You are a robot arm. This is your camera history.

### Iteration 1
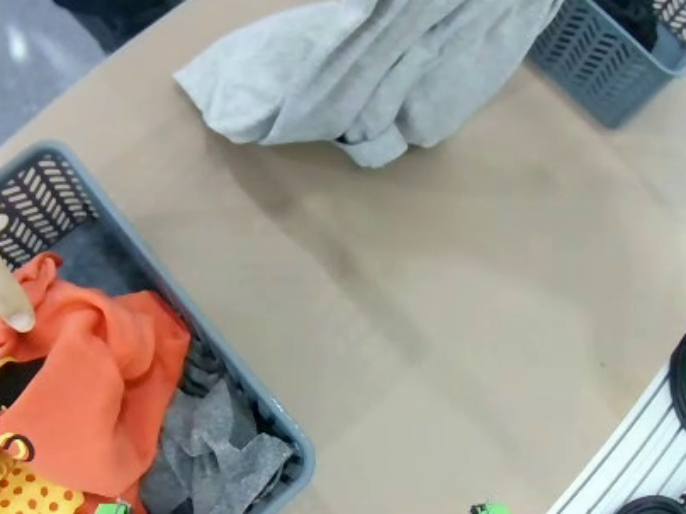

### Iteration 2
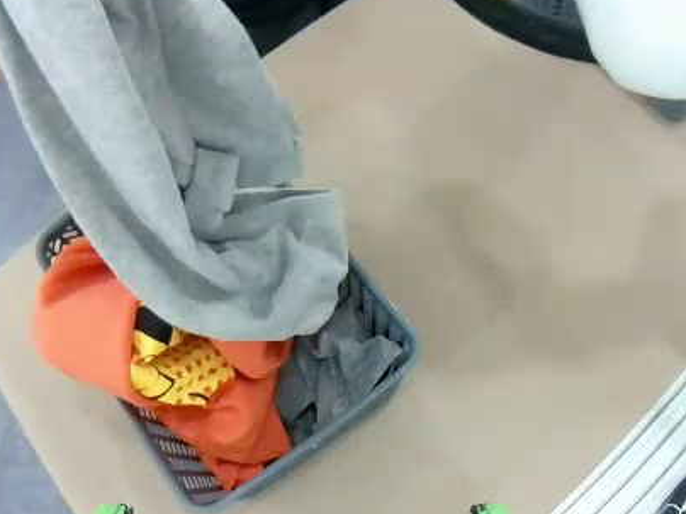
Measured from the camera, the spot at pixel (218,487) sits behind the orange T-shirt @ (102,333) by 13 cm.
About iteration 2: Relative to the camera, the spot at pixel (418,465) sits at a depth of 55 cm.
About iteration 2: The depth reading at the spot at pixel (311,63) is 73 cm.
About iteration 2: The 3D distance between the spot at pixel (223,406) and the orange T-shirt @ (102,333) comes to 12 cm.
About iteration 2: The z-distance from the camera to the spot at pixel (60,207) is 169 cm.
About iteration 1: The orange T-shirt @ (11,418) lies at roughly 27 cm from the camera.
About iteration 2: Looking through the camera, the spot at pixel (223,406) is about 47 cm away.
